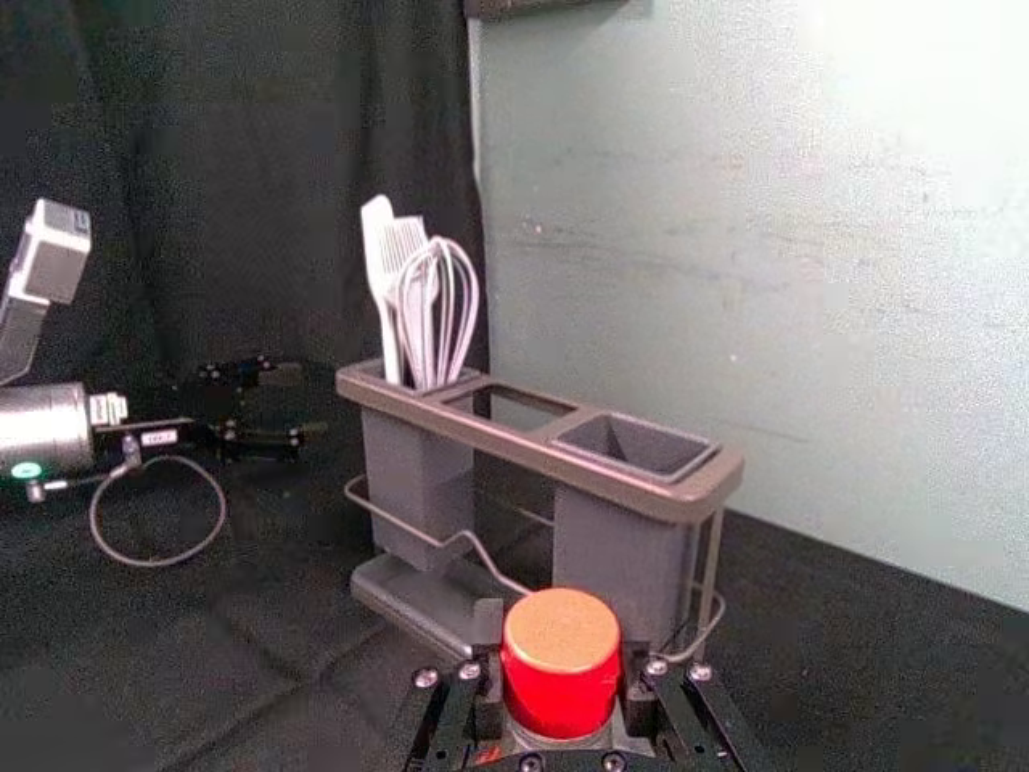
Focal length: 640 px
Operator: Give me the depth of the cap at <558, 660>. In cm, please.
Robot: Roughly 13.3 cm.
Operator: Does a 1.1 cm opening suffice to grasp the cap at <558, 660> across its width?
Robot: No.
